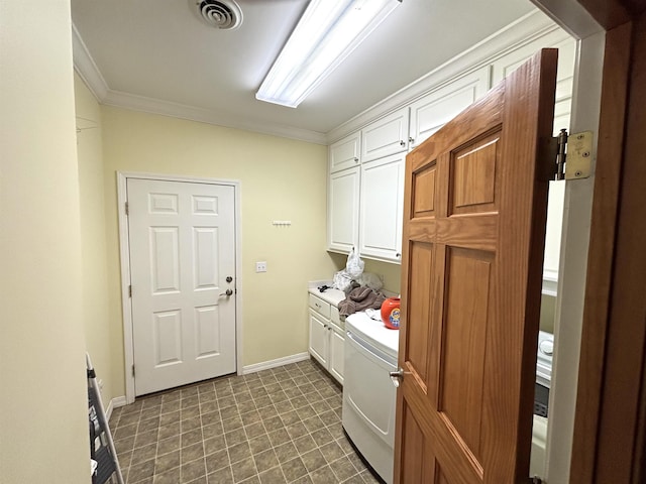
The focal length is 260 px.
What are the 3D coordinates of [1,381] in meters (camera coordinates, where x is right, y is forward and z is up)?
(-0.49, 0.39, -0.21)

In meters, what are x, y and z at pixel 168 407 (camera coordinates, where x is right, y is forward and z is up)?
(-1.33, 2.21, -1.43)

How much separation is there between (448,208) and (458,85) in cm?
118

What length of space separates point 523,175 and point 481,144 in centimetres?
21

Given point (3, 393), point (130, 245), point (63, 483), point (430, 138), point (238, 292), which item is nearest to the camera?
point (3, 393)

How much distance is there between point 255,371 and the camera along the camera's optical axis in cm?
278

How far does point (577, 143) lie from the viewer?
49 centimetres

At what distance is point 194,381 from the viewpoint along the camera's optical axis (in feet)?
8.29

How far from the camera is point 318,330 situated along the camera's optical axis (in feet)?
9.09

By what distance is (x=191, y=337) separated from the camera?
2.49m

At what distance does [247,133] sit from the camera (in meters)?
2.60

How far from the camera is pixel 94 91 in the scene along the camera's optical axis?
189 cm

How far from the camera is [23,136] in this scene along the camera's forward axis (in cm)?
49

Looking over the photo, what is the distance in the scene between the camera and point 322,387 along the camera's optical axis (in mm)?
2521

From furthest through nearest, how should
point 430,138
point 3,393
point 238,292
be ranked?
1. point 238,292
2. point 430,138
3. point 3,393

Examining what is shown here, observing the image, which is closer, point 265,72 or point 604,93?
point 604,93

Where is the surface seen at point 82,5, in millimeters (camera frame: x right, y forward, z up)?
(-1138, 1218, 1119)

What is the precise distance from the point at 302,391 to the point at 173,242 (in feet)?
6.08

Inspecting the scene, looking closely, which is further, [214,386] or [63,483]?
[214,386]

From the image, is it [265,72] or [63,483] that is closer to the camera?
[63,483]

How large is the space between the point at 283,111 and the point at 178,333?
2.30 metres

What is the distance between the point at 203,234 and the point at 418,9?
7.46 ft

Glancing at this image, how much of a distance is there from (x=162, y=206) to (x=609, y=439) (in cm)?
277
